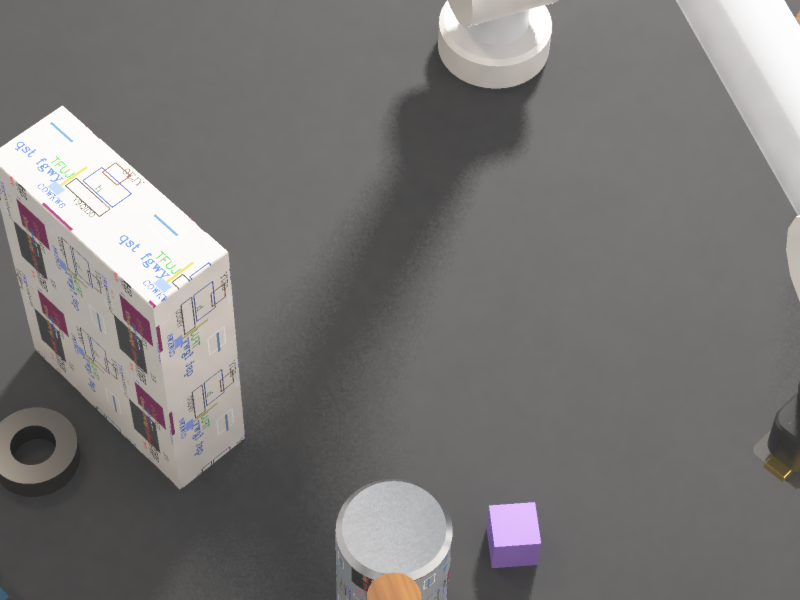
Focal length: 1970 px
Q: Let me check the distance from the block located at (513, 535) to point (88, 249). Give it in m. Answer in a sentence.
A: A string stretched from the block located at (513, 535) to point (88, 249) would measure 0.35m.
Q: Tell me the distance between the can located at (393, 539) and the box located at (123, 295). Give it in m. Answer in a sentence.
A: A straight line from the can located at (393, 539) to the box located at (123, 295) would be 0.23m long.
Q: Does the can located at (393, 539) sit beyond the 0.5m mark from the camera? Write 1 for yes and 0 for no.
A: 1
